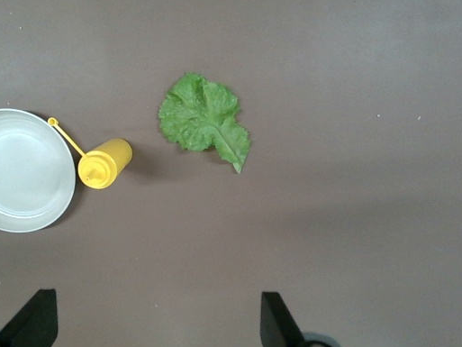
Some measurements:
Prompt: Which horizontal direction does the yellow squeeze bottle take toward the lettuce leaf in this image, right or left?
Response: right

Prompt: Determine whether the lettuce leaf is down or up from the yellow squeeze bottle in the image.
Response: up

